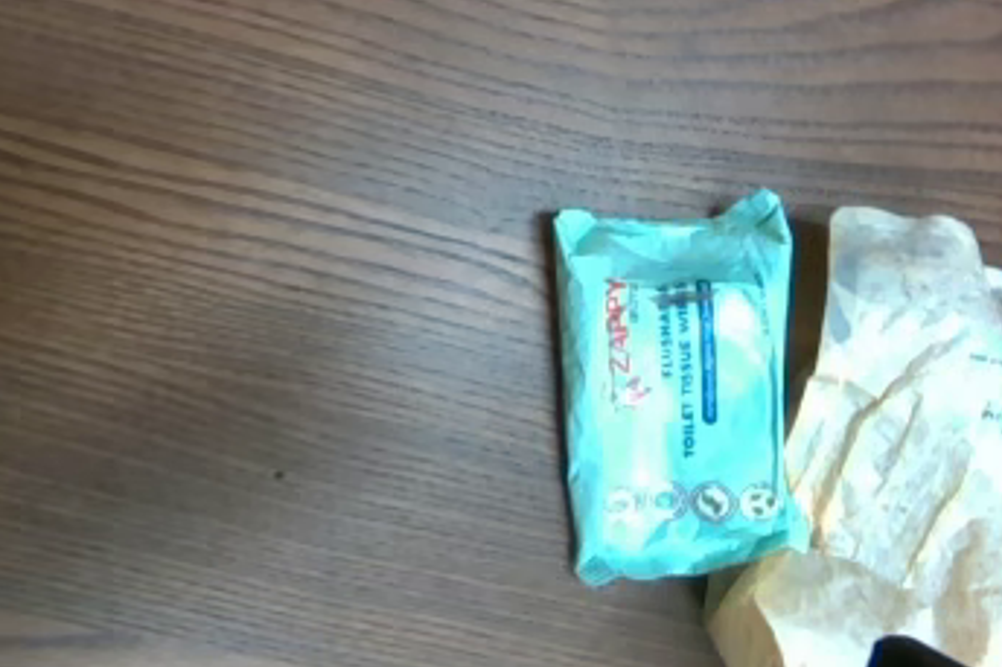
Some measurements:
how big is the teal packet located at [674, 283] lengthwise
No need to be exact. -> About 5 inches.
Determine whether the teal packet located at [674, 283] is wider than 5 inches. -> No.
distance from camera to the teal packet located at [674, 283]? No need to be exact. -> About 12 inches.
